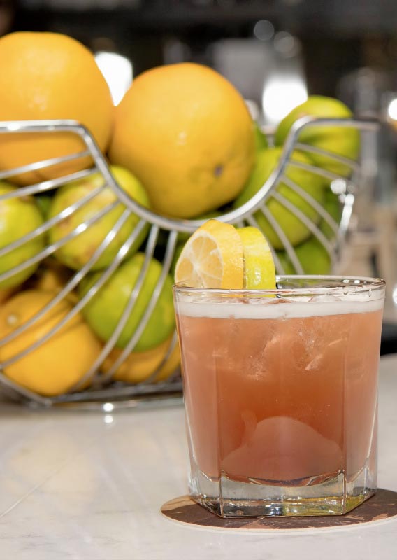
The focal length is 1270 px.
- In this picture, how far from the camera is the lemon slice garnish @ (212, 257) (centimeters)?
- 54.4 cm
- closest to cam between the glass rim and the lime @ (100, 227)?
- the glass rim
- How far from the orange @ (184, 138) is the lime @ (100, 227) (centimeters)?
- 6.8 cm
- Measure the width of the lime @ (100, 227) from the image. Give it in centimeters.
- 5.3 cm
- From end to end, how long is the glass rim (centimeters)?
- 8.7 cm
